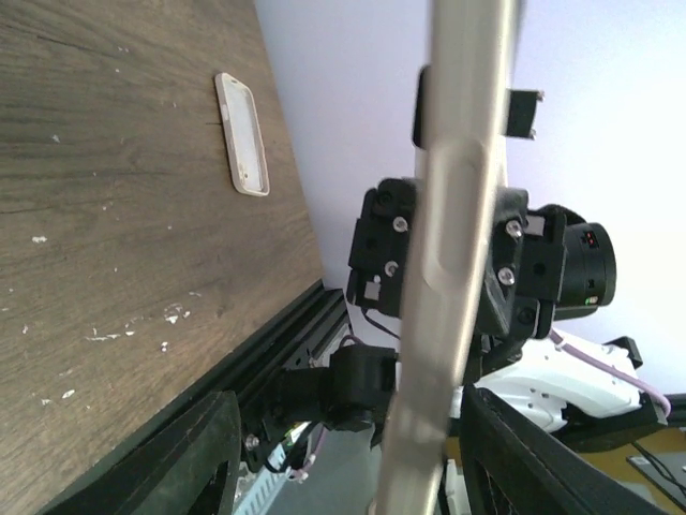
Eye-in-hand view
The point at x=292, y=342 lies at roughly 585 mm from the camera.
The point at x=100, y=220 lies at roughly 326 mm from the camera.
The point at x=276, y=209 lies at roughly 616 mm from the camera.
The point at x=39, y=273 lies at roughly 274 mm from the camera.
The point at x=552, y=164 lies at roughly 662 mm from the camera.
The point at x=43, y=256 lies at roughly 278 mm from the camera.
